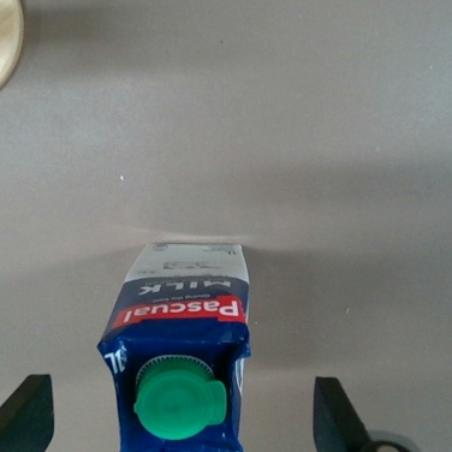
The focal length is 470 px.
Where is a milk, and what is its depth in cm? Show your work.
Position in the image: (178, 406)
Edges: (114, 382), (242, 377)
Apparent span = √((242 - 114)² + (382 - 377)²) = 128 px
Actual span ≈ 5.2 cm
Depth = focal length × actual span / apparent span = 470 × 5.2 / 128 = 19.1 cm
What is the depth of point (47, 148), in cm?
35.2
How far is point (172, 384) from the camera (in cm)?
17.9
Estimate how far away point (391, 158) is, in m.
0.359
